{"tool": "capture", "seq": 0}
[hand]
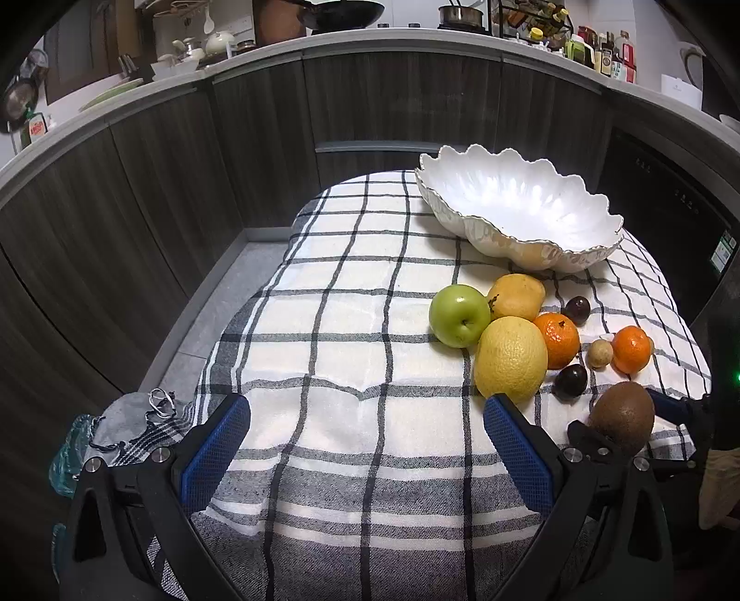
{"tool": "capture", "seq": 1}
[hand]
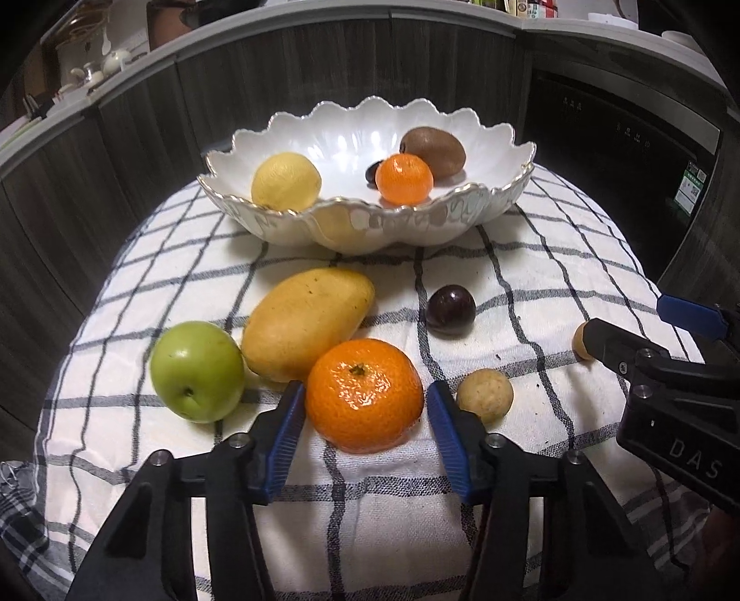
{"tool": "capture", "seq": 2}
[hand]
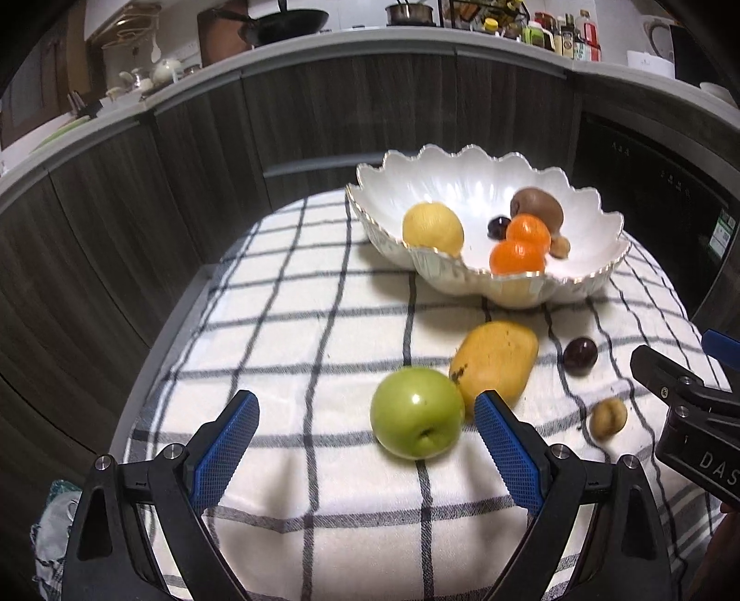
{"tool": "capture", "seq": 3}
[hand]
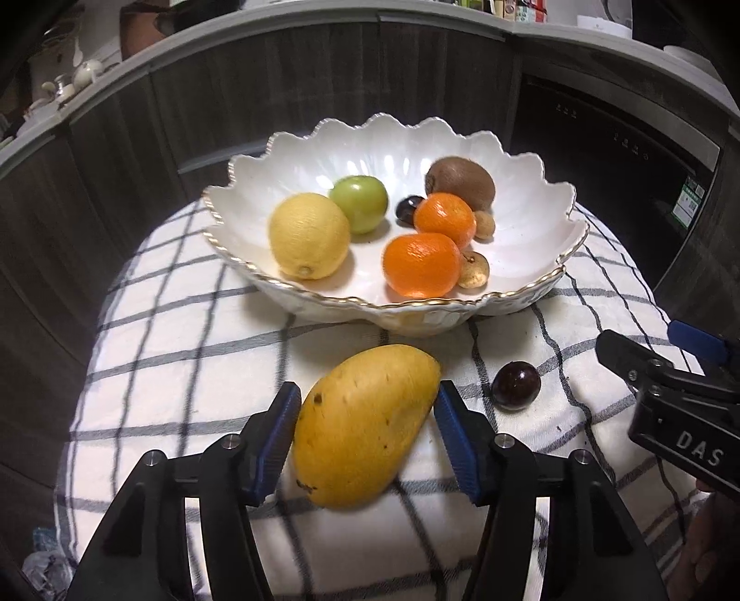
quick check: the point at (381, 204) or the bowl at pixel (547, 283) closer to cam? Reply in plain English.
Of the two, the point at (381, 204) and the bowl at pixel (547, 283), the one nearest the camera is the bowl at pixel (547, 283).
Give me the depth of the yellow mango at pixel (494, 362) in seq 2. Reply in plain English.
The camera sees the yellow mango at pixel (494, 362) in seq 2 at a depth of 144 mm.
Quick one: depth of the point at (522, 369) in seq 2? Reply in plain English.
The point at (522, 369) in seq 2 lies at roughly 143 mm from the camera.
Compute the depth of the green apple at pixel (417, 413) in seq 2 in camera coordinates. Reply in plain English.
From where the picture was taken, the green apple at pixel (417, 413) in seq 2 is about 121 mm away.
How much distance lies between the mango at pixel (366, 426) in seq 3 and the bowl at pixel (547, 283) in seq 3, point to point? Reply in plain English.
A straight line from the mango at pixel (366, 426) in seq 3 to the bowl at pixel (547, 283) in seq 3 would be 99 mm long.
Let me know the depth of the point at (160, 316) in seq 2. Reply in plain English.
The image puts the point at (160, 316) in seq 2 at a depth of 793 mm.
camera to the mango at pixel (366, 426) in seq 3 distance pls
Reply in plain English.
The mango at pixel (366, 426) in seq 3 sits 93 mm from the camera.
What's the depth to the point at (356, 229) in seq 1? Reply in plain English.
Looking through the camera, the point at (356, 229) in seq 1 is about 138 mm away.
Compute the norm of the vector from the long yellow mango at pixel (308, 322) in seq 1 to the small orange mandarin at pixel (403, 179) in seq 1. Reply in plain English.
The direct distance between the long yellow mango at pixel (308, 322) in seq 1 and the small orange mandarin at pixel (403, 179) in seq 1 works out to 141 mm.
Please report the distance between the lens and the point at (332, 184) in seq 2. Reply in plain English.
Along the camera's viewing axis, the point at (332, 184) in seq 2 is 804 mm out.
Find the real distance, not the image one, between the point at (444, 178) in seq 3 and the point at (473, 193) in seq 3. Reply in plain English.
The 3D distance between the point at (444, 178) in seq 3 and the point at (473, 193) in seq 3 comes to 27 mm.
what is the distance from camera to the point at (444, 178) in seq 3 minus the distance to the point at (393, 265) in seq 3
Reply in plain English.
Taking the point at (393, 265) in seq 3 as the reference, the point at (444, 178) in seq 3 is farther away by 54 mm.
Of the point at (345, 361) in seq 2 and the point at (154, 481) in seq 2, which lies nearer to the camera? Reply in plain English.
Of the two, the point at (345, 361) in seq 2 and the point at (154, 481) in seq 2, the one nearest the camera is the point at (154, 481) in seq 2.
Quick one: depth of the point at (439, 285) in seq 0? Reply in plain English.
Seen from the camera, the point at (439, 285) in seq 0 lies at a depth of 271 mm.
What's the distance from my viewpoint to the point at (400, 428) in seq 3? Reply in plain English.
In camera coordinates, the point at (400, 428) in seq 3 has a depth of 97 mm.
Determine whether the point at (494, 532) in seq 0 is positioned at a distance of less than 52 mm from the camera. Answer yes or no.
no
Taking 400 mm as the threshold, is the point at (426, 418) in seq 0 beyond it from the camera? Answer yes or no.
no
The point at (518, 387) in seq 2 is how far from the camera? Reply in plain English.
The camera sees the point at (518, 387) in seq 2 at a depth of 136 mm.
